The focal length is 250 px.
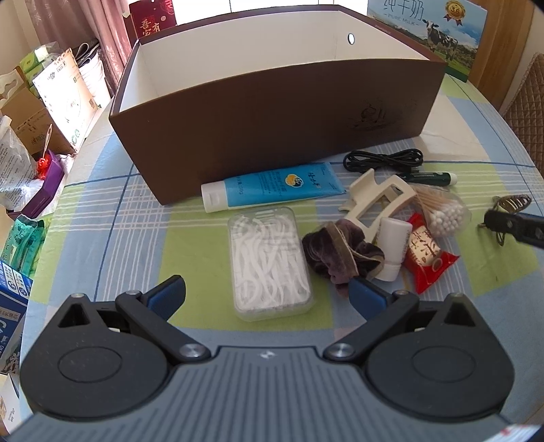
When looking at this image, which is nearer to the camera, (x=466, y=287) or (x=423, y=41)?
(x=466, y=287)

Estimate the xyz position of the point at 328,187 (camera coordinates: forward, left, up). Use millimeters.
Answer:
(254, -63, 30)

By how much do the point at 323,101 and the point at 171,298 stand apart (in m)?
0.19

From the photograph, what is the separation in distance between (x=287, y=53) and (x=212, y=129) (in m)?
0.30

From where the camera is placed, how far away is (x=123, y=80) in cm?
19.9

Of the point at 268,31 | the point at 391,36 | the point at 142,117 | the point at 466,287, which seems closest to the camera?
the point at 142,117

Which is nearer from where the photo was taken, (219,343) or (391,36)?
(219,343)

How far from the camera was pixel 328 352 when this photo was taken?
60 mm

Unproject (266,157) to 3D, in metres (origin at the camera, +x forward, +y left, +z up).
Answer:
(0.242, 0.001, 0.057)

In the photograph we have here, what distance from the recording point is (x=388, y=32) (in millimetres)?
253

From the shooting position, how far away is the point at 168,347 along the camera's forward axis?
6.1 centimetres

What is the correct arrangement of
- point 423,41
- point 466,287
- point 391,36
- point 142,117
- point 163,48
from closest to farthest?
point 142,117 → point 466,287 → point 391,36 → point 163,48 → point 423,41

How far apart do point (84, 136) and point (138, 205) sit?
40.92 inches

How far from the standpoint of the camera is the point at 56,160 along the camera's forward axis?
0.70 metres

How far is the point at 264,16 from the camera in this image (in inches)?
12.19

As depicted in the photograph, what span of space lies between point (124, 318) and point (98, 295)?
0.558 ft

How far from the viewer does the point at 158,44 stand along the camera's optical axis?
29.5cm

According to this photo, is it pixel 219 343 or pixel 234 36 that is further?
pixel 234 36

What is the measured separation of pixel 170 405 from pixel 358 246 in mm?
156

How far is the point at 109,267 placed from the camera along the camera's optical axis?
0.22 metres

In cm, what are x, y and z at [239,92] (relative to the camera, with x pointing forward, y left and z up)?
(17.2, 2.1, 9.2)

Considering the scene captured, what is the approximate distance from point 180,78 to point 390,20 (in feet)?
1.58

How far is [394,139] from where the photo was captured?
28.3 centimetres
